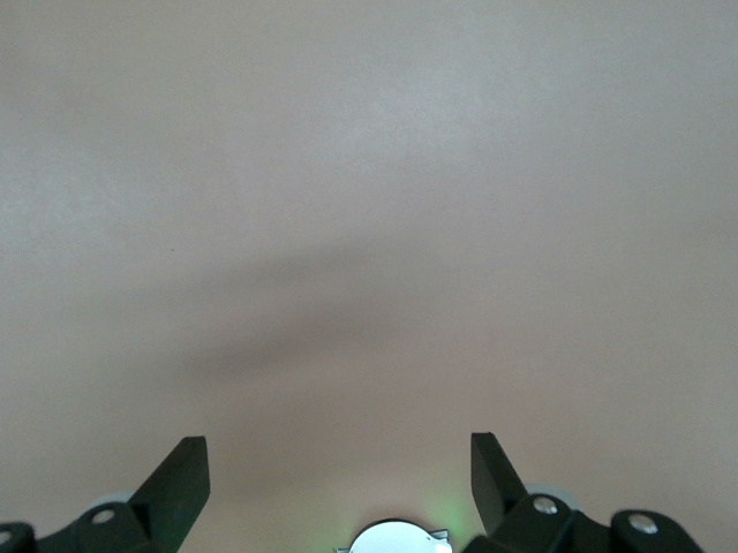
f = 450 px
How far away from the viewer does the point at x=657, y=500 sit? approx. 705 millimeters
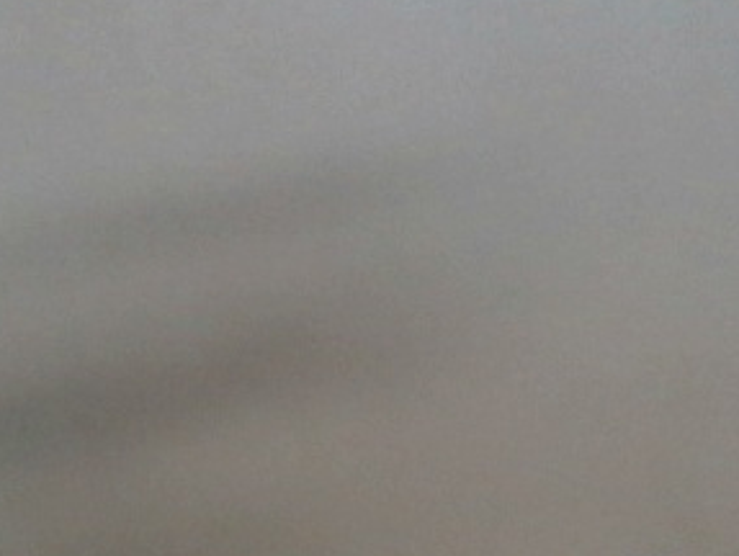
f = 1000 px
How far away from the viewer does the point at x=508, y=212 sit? approx. 616 millimeters
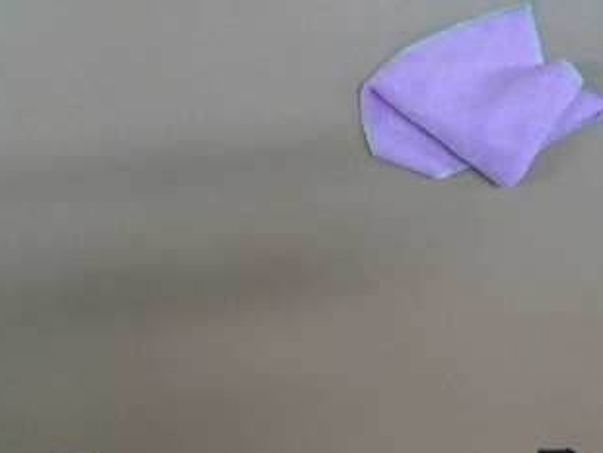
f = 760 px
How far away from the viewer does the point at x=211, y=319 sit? approx. 659 millimeters
